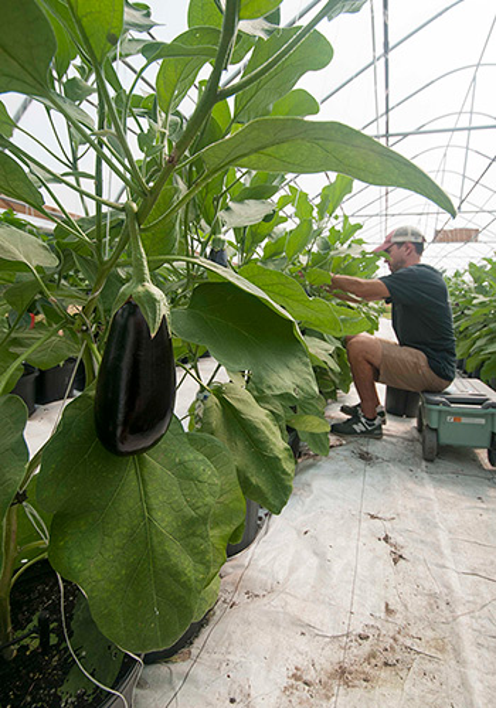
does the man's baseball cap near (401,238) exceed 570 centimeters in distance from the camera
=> No
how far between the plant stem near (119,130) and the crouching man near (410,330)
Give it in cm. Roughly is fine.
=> 242 centimeters
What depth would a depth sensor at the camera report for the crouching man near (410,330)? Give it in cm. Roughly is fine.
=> 271 centimeters
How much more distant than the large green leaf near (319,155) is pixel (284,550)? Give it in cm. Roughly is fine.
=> 90 centimeters
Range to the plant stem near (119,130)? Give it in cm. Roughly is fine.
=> 52 centimeters
